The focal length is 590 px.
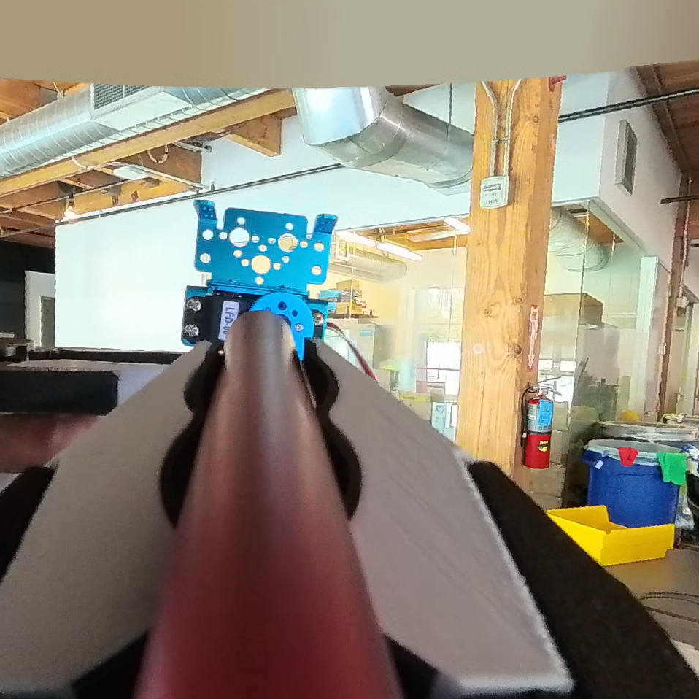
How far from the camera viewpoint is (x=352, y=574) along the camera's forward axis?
2.34 inches

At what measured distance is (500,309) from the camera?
2802 millimetres

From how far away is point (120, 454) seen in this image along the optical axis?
0.295 feet

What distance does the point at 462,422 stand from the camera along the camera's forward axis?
2877mm

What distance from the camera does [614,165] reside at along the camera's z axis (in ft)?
14.348

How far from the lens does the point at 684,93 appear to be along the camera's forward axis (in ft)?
12.586
